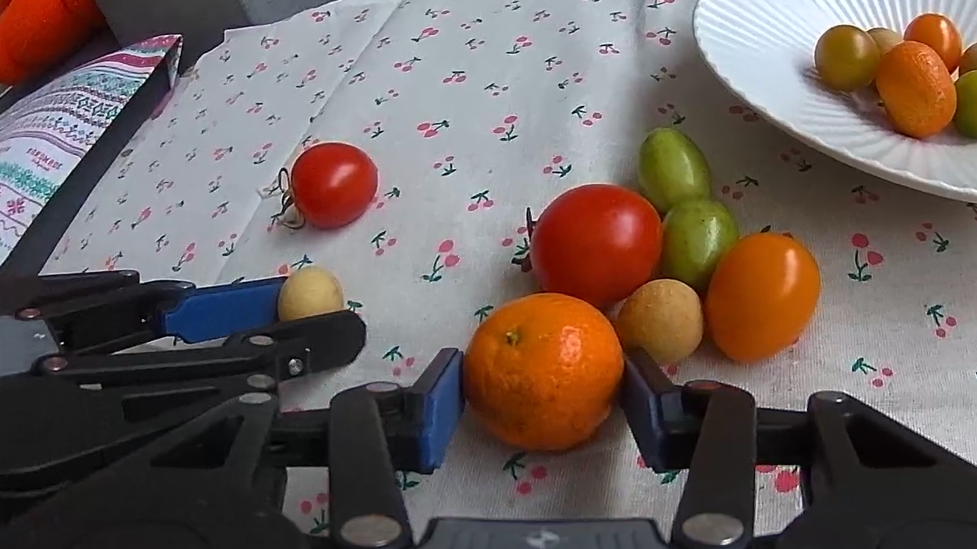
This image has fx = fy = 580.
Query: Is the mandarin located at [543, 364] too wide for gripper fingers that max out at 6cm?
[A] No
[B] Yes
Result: [A] No
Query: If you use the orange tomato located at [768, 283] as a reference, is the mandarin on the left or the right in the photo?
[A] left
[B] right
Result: [A] left
